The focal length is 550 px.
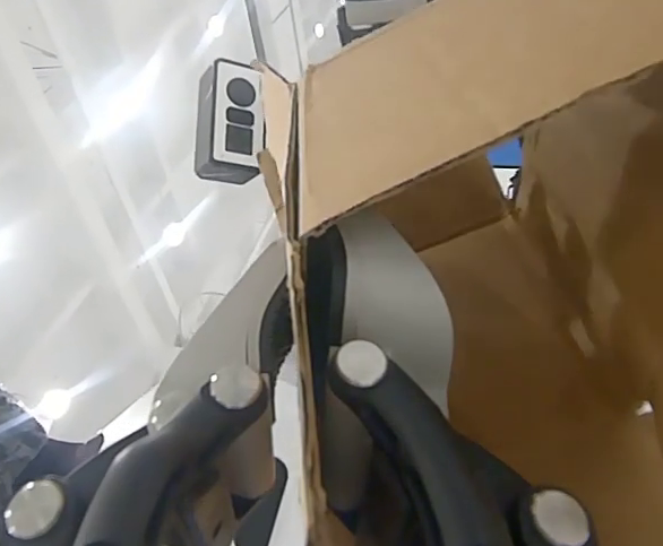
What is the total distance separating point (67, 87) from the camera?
3687mm

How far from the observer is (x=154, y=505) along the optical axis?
73 mm

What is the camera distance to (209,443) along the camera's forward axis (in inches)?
3.21

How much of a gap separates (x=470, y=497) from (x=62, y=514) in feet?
0.179

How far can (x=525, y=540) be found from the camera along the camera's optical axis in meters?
0.072

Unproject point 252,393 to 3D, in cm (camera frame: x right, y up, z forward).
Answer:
(-1.1, -1.9, 8.7)

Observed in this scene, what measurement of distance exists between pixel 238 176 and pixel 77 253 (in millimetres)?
4019

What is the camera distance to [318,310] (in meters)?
0.106

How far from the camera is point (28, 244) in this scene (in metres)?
3.581

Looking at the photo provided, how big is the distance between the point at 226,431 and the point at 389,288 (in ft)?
0.127

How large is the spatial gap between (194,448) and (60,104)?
4245 millimetres

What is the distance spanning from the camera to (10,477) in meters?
0.445

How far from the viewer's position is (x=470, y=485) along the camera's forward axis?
0.073 meters

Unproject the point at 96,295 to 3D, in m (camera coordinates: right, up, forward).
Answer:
(-1.767, -0.171, 4.075)

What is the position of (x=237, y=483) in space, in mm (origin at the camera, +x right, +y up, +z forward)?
(-14, -34, 88)

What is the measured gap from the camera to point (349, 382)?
8.4cm
